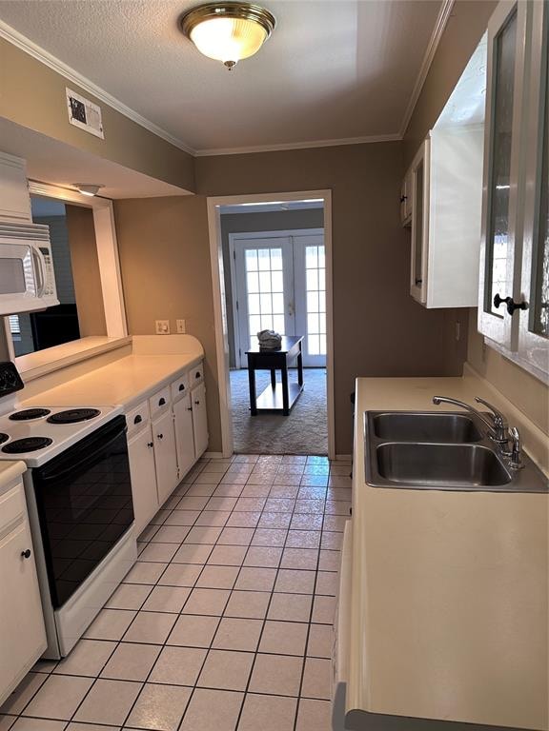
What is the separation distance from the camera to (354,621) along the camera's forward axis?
0.95 m

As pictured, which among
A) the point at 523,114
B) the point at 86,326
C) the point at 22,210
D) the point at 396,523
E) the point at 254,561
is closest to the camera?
the point at 523,114

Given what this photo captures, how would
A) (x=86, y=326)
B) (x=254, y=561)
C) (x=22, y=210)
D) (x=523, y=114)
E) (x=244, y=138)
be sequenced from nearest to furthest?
(x=523, y=114)
(x=22, y=210)
(x=254, y=561)
(x=244, y=138)
(x=86, y=326)

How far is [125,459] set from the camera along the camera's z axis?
8.67 feet

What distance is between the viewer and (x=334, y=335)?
3.90 m

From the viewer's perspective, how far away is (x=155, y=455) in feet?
10.2

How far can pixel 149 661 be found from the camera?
206cm

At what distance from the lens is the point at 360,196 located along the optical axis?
369 cm

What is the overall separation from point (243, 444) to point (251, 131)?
264cm

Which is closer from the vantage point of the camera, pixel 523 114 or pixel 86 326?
pixel 523 114

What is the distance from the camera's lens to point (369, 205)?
3.68 metres

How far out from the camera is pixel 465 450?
72.8 inches

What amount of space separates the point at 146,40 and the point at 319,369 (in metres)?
6.15

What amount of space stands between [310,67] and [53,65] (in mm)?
1119

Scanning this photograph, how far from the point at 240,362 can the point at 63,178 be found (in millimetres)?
5289

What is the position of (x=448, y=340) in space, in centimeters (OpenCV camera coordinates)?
(118, -17, 336)

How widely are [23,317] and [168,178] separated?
495cm

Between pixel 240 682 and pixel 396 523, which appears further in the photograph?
pixel 240 682

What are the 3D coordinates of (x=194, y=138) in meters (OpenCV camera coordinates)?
(-0.55, -1.57, 3.42)

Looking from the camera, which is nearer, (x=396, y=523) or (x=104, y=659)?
(x=396, y=523)

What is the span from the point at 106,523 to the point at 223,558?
0.71 metres

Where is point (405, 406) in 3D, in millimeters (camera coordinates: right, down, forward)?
(609, 193, 2305)

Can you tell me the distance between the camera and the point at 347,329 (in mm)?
3881
